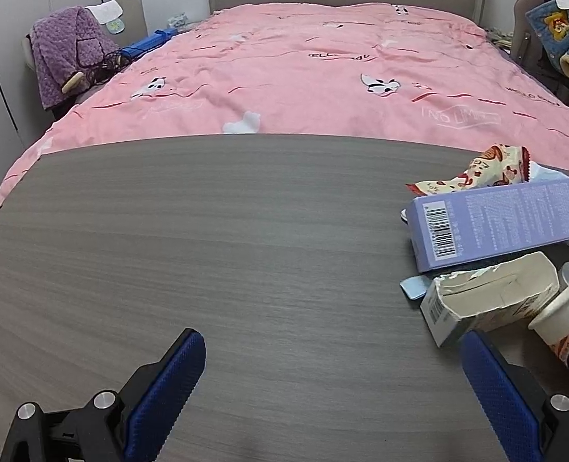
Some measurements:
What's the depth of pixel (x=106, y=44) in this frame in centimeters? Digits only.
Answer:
124.5
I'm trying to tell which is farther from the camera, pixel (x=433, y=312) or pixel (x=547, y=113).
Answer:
pixel (x=547, y=113)
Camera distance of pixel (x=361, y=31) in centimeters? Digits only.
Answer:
101.2
